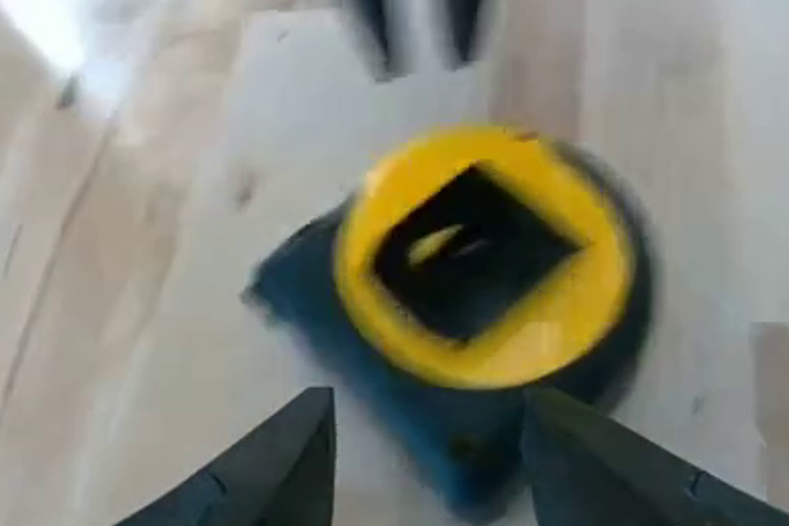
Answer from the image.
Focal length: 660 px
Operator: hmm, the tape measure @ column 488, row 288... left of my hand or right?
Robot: right
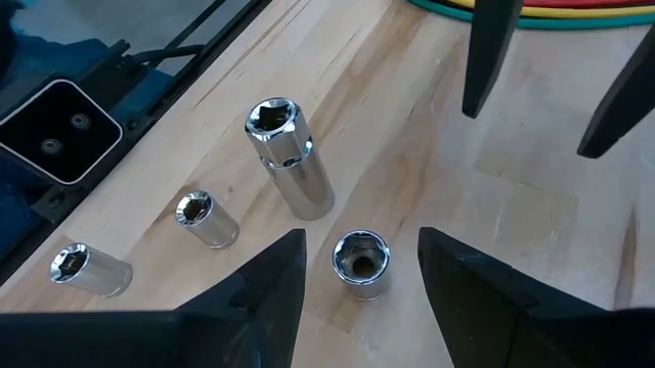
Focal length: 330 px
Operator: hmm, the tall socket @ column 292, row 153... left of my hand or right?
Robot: left
